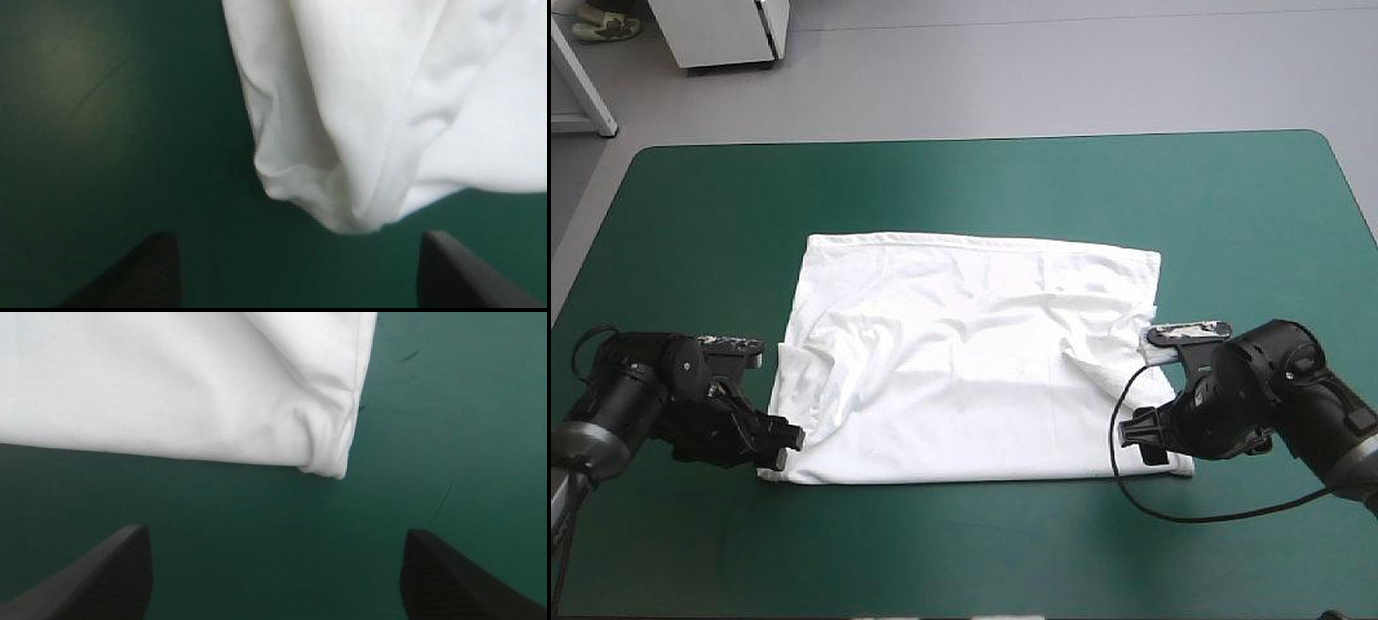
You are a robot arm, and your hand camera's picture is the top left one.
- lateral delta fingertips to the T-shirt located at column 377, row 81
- Right by 0.02 m
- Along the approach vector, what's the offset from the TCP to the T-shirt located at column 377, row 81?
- 0.02 m
